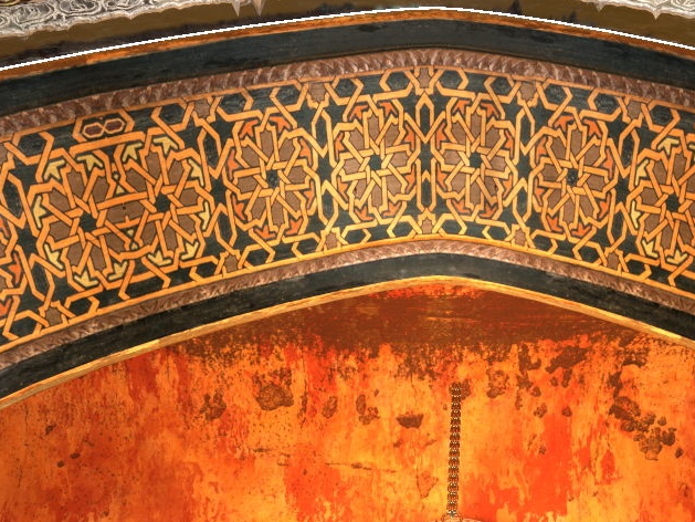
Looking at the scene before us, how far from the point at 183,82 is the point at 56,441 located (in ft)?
10.2

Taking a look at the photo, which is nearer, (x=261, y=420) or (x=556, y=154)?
(x=556, y=154)

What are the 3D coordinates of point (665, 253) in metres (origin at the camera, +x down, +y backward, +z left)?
(-0.04, -3.39, -1.17)

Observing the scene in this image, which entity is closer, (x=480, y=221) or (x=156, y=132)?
(x=156, y=132)

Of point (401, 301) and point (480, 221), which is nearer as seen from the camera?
point (480, 221)

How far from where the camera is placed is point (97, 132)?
3282mm

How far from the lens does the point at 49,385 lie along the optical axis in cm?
362

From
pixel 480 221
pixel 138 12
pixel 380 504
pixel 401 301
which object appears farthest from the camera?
pixel 380 504

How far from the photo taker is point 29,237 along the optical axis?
3.34m

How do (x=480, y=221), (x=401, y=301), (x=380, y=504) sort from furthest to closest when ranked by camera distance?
(x=380, y=504) > (x=401, y=301) > (x=480, y=221)

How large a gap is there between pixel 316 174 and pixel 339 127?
195mm

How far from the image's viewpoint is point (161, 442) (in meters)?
5.62

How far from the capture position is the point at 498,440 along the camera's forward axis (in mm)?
5368

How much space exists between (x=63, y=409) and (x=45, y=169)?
2.76 m

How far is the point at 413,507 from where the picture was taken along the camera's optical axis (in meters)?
5.33

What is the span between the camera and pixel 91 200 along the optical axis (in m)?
3.38

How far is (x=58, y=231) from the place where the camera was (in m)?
3.38

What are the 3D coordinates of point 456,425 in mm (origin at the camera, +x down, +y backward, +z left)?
(859, -4883, -578)

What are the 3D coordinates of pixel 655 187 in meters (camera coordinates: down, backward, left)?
(-0.27, -3.30, -1.09)

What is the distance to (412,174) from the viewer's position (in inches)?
146

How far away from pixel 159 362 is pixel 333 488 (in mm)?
1217

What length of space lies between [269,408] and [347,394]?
46cm

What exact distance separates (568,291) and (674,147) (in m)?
0.79
